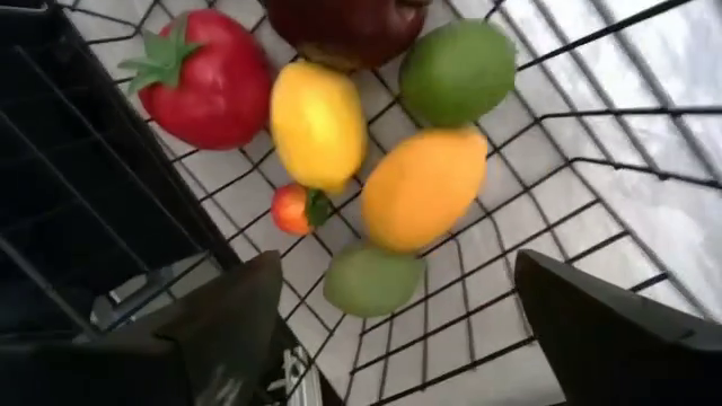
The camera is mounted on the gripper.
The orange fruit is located 2.7 inches from the end effector's fingertips.
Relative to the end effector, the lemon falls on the left.
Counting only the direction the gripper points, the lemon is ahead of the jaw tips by 3.5 inches.
